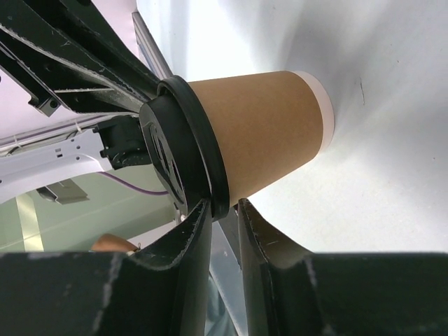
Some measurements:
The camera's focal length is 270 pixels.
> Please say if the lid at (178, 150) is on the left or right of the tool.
My answer: left.
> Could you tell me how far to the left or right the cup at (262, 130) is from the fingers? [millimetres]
Probably 19 millimetres right.
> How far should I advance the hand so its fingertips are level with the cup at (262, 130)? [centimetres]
2 centimetres from the fingertips.
